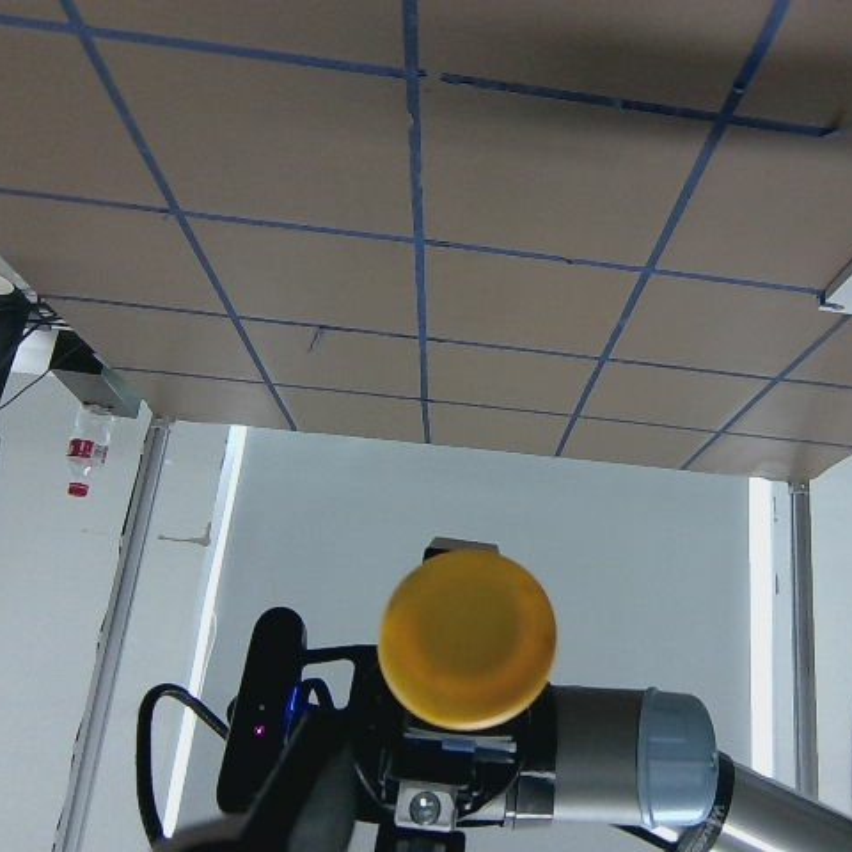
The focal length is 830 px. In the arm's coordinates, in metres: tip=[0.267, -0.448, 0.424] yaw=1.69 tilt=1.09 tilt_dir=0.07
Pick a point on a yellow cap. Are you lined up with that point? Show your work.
Yellow cap: at (465, 652)
Spot straight below the gripper: above the picture
Offset right in the picture ≈ -0.029 m
Offset up in the picture ≈ -0.023 m
Picture right, in the arm's axes = (cos(yaw), sin(yaw)) = (cos(1.69), sin(1.69)) = (-0.119, 0.993)
Picture up, in the arm's axes = (-sin(yaw), cos(yaw)) = (-0.993, -0.119)
Move = offset right * picture right + offset up * picture up = -0.029 * (-0.119, 0.993) + (-0.023) * (-0.993, -0.119) = (0.026, -0.026) m
Goal = tip + move = (0.267, -0.448) + (0.026, -0.026) = (0.293, -0.474) m
Distance to move = sqrt(0.026^2 + (-0.026)^2) = 0.037 m
Lined up (within 0.02 m)? 0.037 >= 0.02, so no
